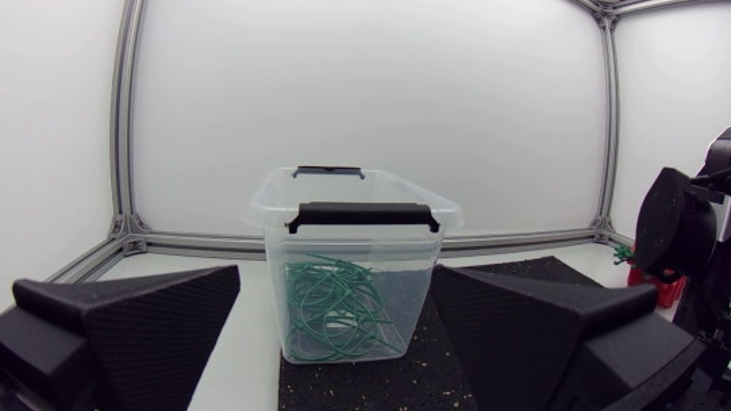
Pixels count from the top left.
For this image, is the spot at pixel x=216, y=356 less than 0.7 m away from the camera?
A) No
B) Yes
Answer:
B) Yes
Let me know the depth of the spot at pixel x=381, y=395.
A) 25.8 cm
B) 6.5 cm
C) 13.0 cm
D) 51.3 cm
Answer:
A) 25.8 cm
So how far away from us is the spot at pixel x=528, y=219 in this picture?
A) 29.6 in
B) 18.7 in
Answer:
A) 29.6 in
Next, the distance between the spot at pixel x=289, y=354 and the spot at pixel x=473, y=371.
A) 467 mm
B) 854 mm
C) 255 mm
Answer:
C) 255 mm
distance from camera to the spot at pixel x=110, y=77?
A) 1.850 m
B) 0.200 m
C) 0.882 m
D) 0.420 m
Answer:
D) 0.420 m
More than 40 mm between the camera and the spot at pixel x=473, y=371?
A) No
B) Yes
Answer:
B) Yes
